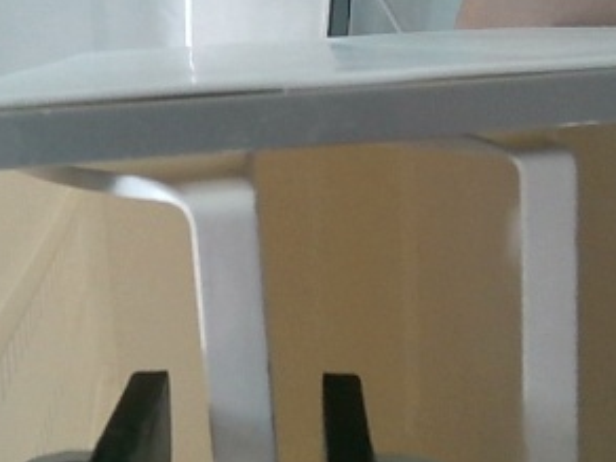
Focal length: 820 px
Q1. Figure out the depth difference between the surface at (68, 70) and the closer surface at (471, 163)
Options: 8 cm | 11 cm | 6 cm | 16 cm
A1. 8 cm

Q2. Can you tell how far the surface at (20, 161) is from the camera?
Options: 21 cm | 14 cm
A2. 14 cm

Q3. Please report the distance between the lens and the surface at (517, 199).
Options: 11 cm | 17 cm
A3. 17 cm

